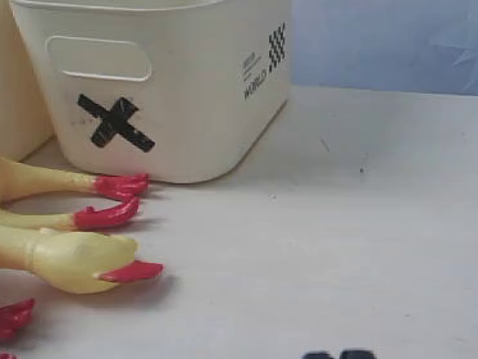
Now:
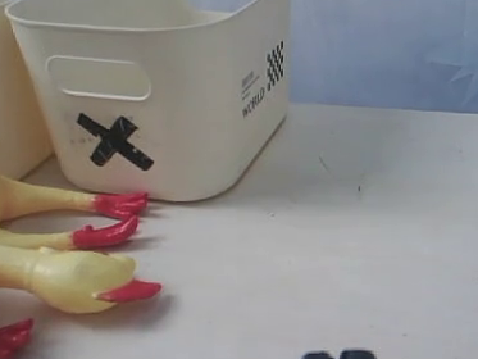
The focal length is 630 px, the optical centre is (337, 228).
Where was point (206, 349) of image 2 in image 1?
[208, 329]
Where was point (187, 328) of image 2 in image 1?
[189, 309]
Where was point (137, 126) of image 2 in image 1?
[138, 107]
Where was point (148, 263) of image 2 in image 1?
[149, 244]
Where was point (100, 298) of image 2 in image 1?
[102, 278]
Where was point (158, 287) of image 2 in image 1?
[159, 268]
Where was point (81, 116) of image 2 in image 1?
[81, 97]
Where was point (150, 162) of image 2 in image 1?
[151, 143]
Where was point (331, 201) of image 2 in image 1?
[333, 184]
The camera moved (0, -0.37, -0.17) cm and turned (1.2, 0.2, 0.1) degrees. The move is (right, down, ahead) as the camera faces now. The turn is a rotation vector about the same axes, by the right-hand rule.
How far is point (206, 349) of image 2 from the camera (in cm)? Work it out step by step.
Same point in image 1: (208, 329)
Lens distortion: small
With the camera's turn undone = (208, 329) rotated by (-1.2, -0.2, -0.1) degrees = (205, 343)
Parallax in y = 343 - 349 = -6 px, too small to triangulate
Depth by eye ≈ 37.4 cm
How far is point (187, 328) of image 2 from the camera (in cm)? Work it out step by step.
Same point in image 1: (189, 309)
Lens distortion: small
With the camera's turn undone = (189, 309) rotated by (-1.2, -0.2, -0.1) degrees = (186, 323)
Parallax in y = 323 - 328 = -5 px, too small to triangulate
Depth by eye ≈ 38.8 cm
